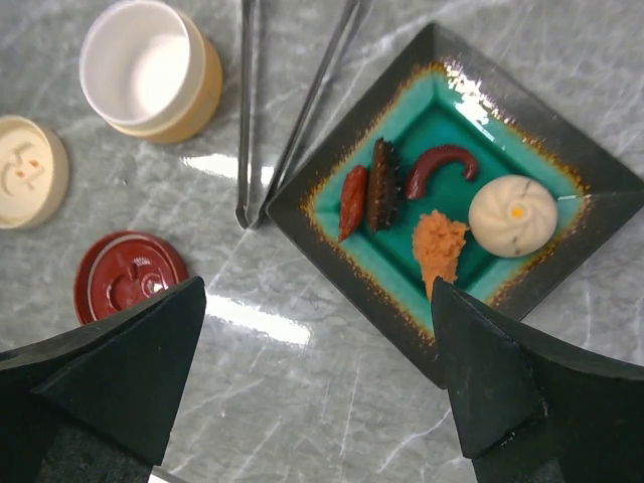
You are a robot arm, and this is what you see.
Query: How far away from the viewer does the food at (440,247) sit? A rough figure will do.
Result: I'd say 28 cm.
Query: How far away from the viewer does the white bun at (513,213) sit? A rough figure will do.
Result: I'd say 27 cm.
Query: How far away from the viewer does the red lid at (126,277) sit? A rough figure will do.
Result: I'd say 38 cm.
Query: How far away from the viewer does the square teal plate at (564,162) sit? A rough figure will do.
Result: I'd say 29 cm.
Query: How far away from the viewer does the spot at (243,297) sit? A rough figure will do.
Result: I'd say 36 cm.
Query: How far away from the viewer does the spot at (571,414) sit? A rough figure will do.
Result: I'd say 6 cm.
